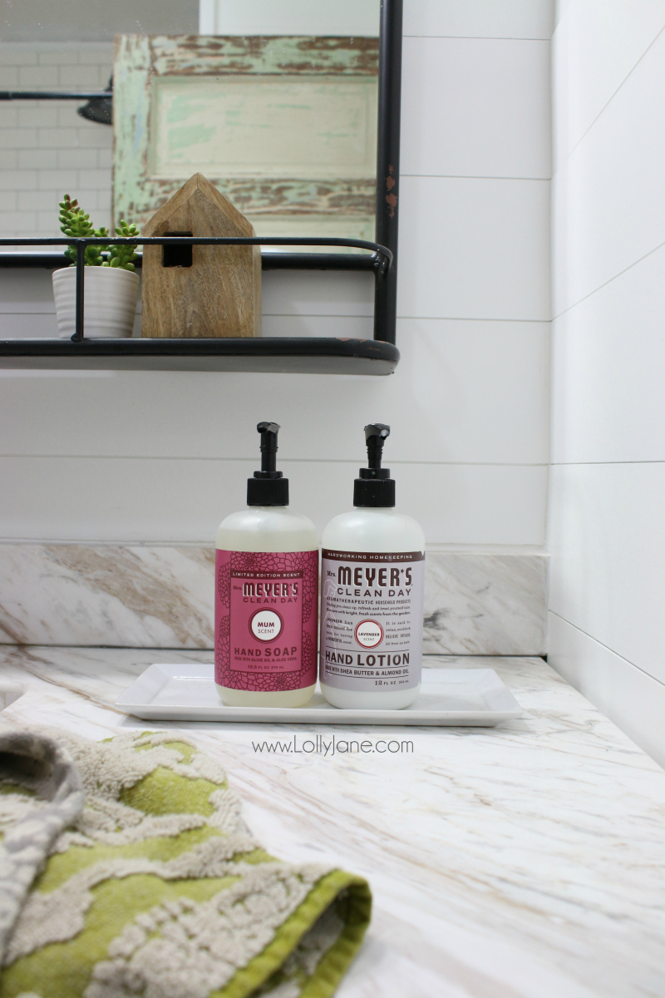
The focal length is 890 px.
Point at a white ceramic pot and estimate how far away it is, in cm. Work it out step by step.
Location: (98, 301)
Edges: (56, 300), (135, 303)
Apparent size = sqrt((135 - 56)**2 + (303 - 300)**2) = 79 px
Actual size ~ 6.4 cm
Distance = focal length * actual size / apparent size = 890 * 6.4 / 79 = 72.1 cm
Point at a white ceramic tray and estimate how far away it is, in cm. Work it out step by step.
Location: (426, 708)
Edges: (119, 699), (516, 702)
Apparent size = sqrt((516 - 119)**2 + (702 - 699)**2) = 397 px
Actual size ~ 27.9 cm
Distance = focal length * actual size / apparent size = 890 * 27.9 / 397 = 62.5 cm
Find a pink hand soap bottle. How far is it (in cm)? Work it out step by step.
Location: (266, 594)
Edges: (264, 705), (270, 424)
Apparent size = sqrt((270 - 264)**2 + (705 - 424)**2) = 281 px
Actual size ~ 18.7 cm
Distance = focal length * actual size / apparent size = 890 * 18.7 / 281 = 59.2 cm
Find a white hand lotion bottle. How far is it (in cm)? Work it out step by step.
Location: (371, 595)
Edges: (369, 707), (375, 423)
Apparent size = sqrt((375 - 369)**2 + (707 - 423)**2) = 284 px
Actual size ~ 18.9 cm
Distance = focal length * actual size / apparent size = 890 * 18.9 / 284 = 59.2 cm
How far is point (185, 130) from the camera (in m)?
0.774
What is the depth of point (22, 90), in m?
0.790
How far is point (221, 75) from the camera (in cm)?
77.4
